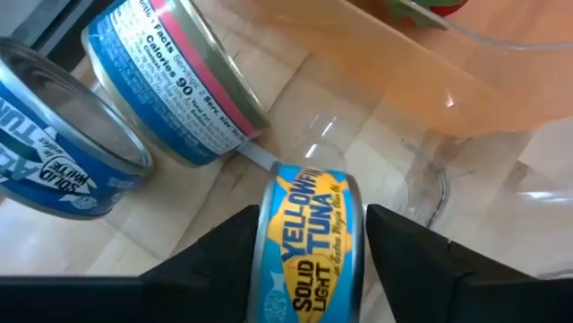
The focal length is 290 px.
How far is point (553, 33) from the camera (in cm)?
18.4
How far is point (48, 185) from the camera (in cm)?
11.0
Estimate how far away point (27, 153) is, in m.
0.104
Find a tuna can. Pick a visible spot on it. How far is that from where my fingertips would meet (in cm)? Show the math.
Where the fingertips would meet: at (315, 214), depth ≈ 11.0 cm
Tuna can: at (307, 274), depth ≈ 8.5 cm
Forward = object depth - fingertip depth = 8.5 - 11.0 = -2.5 cm
Right of the fingertips ≈ -0.5 cm
Down from the fingertips ≈ 1.3 cm
Total distance = √(forward² + right² + down²) = √((-2.5)² + (-0.5)² + 1.3²) = 2.9 cm
